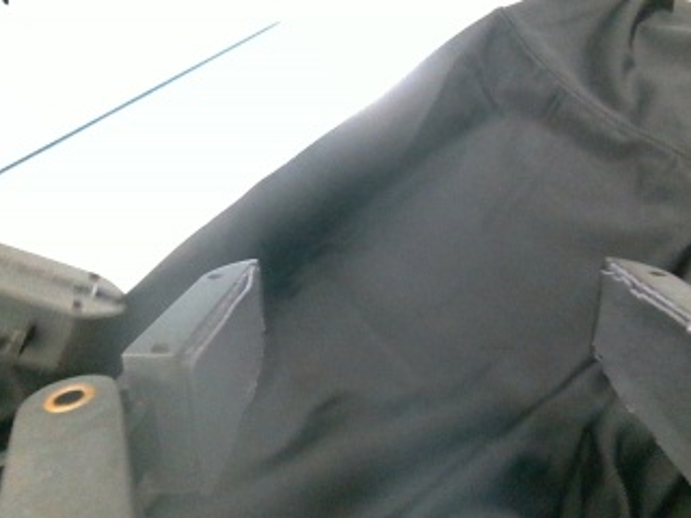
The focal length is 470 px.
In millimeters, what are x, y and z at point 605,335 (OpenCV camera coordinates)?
(54, 16, 92)

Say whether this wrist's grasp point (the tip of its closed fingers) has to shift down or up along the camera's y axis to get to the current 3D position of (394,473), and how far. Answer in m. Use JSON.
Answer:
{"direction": "down", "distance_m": 0.057}

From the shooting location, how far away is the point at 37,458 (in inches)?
2.15

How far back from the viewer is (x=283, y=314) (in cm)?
18.1

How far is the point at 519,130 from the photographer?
21.8cm

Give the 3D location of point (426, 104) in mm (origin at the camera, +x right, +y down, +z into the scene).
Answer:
(43, -81, 243)

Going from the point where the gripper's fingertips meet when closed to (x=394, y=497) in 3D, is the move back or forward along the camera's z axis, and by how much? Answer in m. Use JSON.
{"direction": "forward", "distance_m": 0.023}

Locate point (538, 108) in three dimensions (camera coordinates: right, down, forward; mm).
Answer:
(97, -75, 226)

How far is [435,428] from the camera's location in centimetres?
14.4

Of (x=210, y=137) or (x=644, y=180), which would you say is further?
(x=210, y=137)

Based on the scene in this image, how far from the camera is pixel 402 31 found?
294 millimetres

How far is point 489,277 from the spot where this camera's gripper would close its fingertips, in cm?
7.1

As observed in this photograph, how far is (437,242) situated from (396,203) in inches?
1.14

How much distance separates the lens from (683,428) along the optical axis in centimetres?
6.9

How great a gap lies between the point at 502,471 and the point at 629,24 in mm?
262

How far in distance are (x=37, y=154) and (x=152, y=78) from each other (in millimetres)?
81

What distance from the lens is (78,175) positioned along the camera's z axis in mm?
260

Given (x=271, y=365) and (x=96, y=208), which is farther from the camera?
(x=96, y=208)

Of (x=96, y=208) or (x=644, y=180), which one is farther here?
(x=96, y=208)

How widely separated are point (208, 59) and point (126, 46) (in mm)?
73

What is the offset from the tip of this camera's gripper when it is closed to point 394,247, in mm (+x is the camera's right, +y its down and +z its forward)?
(1, -11, 79)

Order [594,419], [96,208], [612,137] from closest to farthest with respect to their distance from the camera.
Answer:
1. [594,419]
2. [612,137]
3. [96,208]

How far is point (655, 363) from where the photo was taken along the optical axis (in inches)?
3.00

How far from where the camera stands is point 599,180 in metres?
0.190

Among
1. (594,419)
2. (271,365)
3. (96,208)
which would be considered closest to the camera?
(594,419)

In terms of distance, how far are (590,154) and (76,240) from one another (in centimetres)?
23.9

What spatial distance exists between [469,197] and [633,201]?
0.216 ft
